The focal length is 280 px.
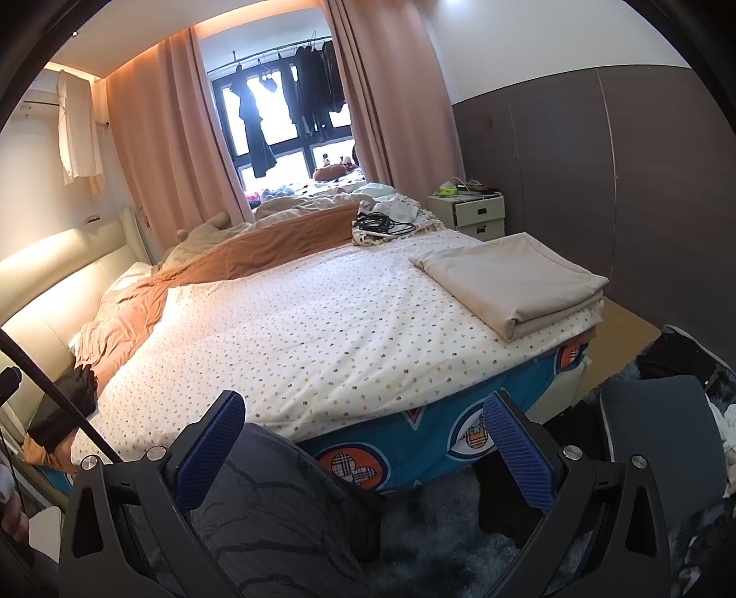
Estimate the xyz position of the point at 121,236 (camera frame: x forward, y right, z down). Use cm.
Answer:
(150.7, -172.0, -51.0)

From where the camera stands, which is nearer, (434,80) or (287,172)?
(434,80)

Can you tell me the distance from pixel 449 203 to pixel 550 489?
72.90 inches

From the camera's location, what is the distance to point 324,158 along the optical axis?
8.528 ft

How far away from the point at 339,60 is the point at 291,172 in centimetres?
130.6

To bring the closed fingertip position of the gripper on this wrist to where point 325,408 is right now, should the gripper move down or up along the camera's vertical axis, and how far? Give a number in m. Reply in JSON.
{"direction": "down", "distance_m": 0.097}

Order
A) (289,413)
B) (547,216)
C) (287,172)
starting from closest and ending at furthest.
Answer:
1. (289,413)
2. (547,216)
3. (287,172)

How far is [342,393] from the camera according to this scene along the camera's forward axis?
1.229 ft

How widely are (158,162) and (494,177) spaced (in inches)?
93.77

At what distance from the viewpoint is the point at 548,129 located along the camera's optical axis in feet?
3.60

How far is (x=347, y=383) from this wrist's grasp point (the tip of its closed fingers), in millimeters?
266

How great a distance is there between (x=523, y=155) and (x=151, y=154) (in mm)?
2497

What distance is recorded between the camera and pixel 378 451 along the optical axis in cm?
41.1

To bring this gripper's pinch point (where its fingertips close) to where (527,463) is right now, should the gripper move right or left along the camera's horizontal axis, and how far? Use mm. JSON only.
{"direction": "right", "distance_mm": 57}

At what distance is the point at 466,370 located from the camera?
1.258 ft

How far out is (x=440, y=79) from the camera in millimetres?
1647

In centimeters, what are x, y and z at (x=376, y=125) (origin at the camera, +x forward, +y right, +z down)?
(170.1, 10.9, -123.8)

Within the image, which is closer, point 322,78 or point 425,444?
point 425,444

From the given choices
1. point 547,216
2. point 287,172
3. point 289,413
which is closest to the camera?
point 289,413

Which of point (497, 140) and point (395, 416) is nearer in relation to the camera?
point (395, 416)

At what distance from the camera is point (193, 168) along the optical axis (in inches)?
63.12

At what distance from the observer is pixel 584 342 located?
17.26 inches

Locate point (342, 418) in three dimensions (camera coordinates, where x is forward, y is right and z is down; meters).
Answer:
(0.370, -0.024, 0.148)

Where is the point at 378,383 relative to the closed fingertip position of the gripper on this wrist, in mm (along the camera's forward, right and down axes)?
(252, 22, 65)

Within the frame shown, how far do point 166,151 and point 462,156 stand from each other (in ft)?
7.27

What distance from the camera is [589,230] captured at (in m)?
1.10

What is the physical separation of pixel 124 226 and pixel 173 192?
1.539 feet
